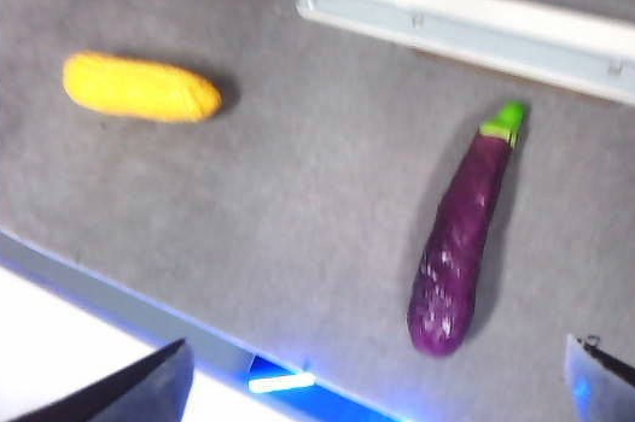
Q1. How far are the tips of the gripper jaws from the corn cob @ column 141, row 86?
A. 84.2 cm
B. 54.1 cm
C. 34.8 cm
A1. C

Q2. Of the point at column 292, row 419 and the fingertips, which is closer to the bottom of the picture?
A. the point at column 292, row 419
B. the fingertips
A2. A

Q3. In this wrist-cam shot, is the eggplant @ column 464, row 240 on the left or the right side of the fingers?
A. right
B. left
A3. A

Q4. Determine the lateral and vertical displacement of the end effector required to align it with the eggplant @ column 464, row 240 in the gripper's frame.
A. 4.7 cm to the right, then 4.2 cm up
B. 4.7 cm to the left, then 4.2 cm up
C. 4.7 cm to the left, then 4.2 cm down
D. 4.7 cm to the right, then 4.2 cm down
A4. D

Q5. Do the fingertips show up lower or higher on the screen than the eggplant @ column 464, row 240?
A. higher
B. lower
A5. B

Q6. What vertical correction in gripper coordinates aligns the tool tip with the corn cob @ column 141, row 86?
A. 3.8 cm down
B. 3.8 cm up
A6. B

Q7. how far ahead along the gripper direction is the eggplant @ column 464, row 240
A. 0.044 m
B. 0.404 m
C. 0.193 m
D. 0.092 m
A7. C

